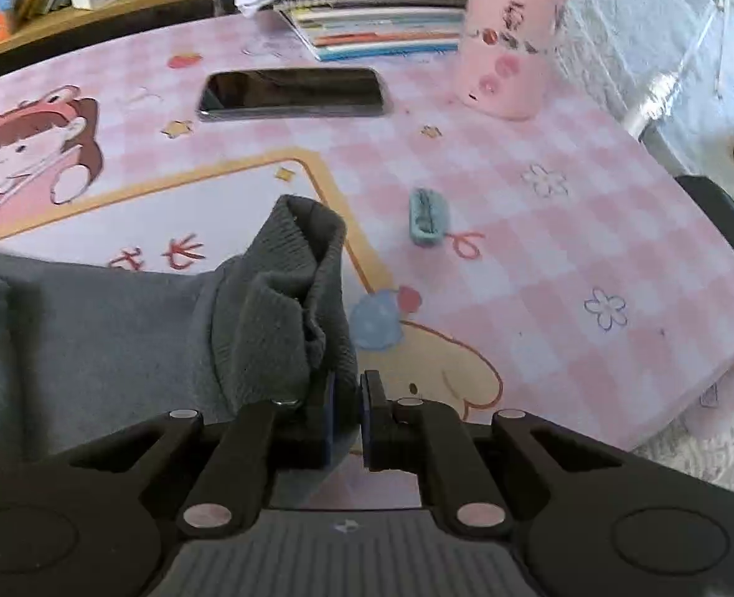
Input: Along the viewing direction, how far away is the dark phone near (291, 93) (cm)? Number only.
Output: 36.0
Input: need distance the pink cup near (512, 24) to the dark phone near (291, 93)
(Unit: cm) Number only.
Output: 19.2
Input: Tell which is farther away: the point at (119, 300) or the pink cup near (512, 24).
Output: pink cup near (512, 24)
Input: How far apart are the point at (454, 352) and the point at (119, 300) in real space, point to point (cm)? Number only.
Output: 17.9
